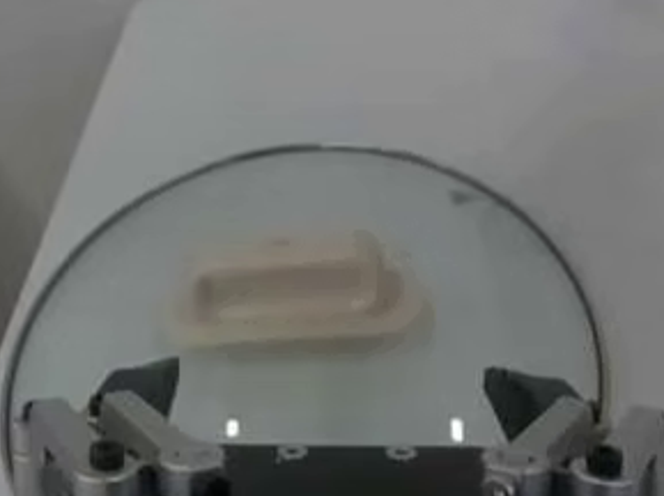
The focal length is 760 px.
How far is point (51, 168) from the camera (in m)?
0.737
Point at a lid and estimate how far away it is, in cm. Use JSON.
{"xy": [389, 386], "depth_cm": 33.3}
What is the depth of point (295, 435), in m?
0.324
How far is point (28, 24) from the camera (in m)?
0.637
